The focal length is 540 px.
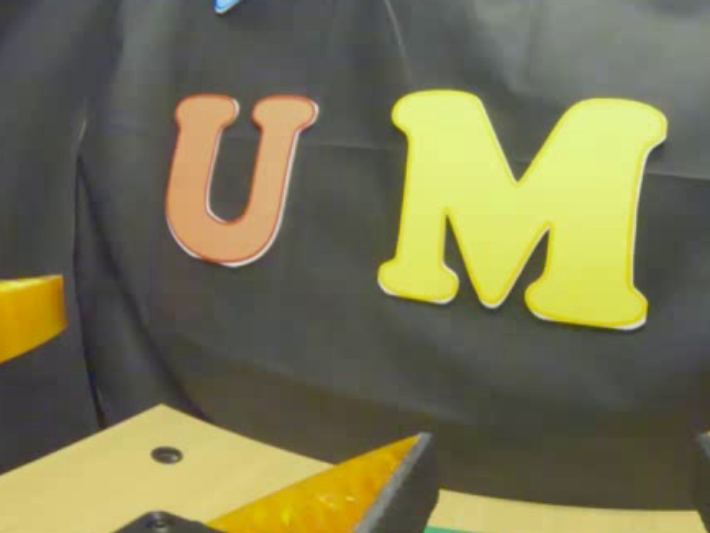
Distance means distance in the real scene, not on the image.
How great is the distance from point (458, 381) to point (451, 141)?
0.345m

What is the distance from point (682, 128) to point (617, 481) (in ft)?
1.771

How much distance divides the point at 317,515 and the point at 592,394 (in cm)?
55.6

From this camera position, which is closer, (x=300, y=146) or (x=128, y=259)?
(x=300, y=146)

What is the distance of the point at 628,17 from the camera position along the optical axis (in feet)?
1.772

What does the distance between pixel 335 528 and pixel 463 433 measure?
0.611 m

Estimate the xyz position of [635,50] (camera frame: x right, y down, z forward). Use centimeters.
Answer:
(33.0, -31.0, 53.3)

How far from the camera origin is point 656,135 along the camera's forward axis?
1.681ft

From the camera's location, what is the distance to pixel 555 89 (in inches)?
22.81

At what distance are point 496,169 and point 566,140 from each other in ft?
0.315

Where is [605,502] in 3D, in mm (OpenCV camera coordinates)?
(316, 397, 624)

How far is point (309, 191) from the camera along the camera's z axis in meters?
0.745

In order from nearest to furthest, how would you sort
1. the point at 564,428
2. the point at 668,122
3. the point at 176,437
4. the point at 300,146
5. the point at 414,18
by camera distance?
the point at 668,122 < the point at 564,428 < the point at 414,18 < the point at 300,146 < the point at 176,437

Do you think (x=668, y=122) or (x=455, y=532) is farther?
(x=455, y=532)

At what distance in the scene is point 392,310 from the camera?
69.1 cm

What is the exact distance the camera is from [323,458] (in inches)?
31.73

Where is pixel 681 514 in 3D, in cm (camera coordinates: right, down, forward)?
(42.5, 43.7, 58.8)

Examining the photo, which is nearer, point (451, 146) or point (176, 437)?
point (451, 146)

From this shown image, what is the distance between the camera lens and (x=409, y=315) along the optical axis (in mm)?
681

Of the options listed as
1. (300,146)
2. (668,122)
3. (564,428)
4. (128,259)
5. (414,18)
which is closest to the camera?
(668,122)

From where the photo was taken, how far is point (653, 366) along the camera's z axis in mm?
531

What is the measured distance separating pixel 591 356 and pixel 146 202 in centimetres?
80.2

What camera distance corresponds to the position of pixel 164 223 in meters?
0.903
